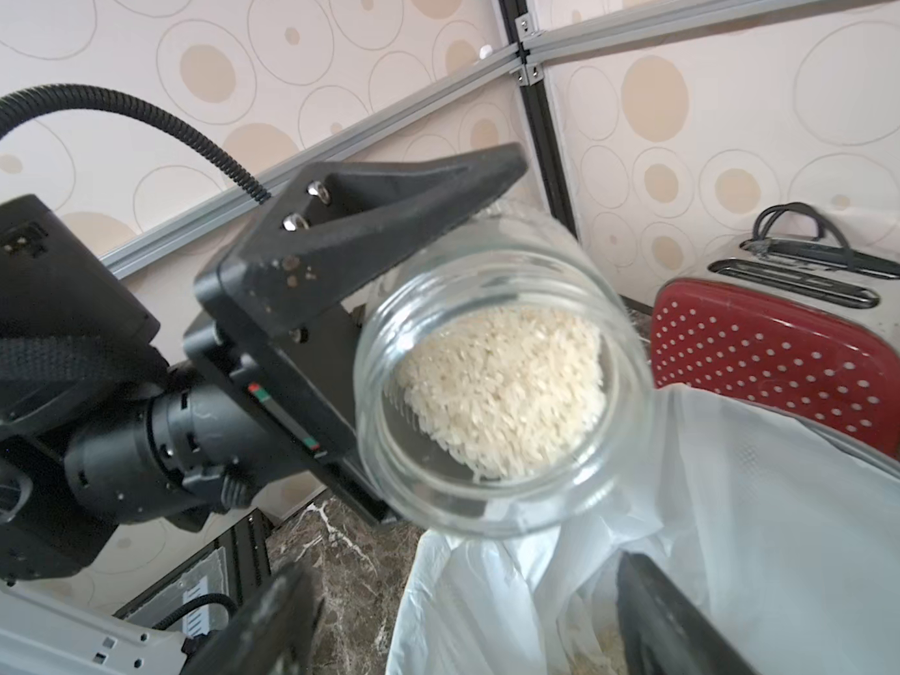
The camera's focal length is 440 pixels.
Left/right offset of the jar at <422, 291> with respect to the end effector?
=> That's 1.1 centimetres left.
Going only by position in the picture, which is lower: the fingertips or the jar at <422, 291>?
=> In the picture, the fingertips appear lower than the jar at <422, 291>.
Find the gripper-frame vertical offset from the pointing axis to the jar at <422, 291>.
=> It's 4.8 centimetres up in the gripper's frame.
